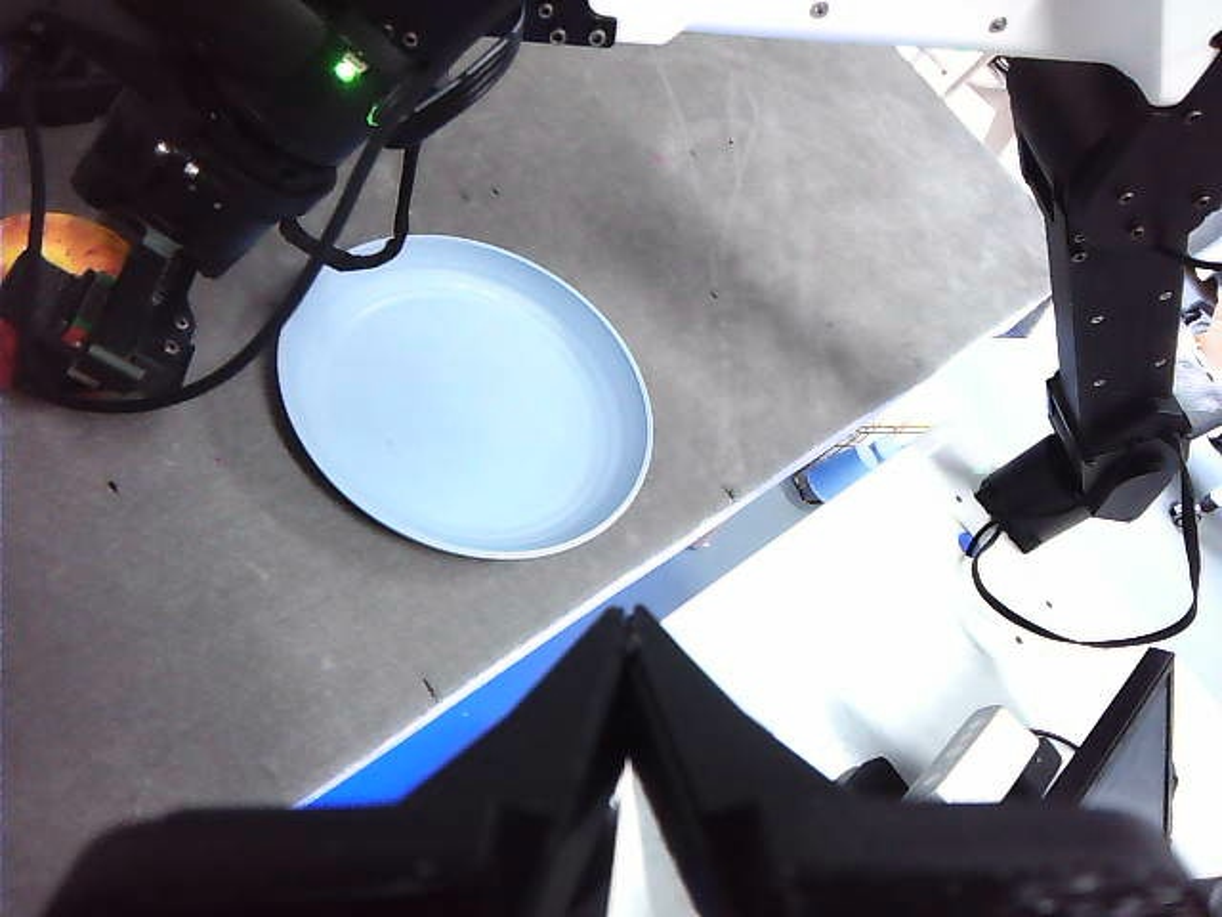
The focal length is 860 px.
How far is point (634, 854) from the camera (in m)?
0.42
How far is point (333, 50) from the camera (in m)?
0.27
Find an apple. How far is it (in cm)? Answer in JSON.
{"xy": [56, 251], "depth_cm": 34.4}
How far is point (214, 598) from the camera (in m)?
0.36
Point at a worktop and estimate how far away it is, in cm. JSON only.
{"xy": [800, 172], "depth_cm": 72.5}
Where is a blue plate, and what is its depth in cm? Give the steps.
Position in the image: (463, 394)
Edge pixels: (310, 290), (625, 510)
Apparent size = √((625 − 310)² + (510 − 290)²) = 384 px
Physical size ≈ 19.2 cm
Depth = focal length × physical size / apparent size = 860 × 19.2 / 384 = 43.0 cm
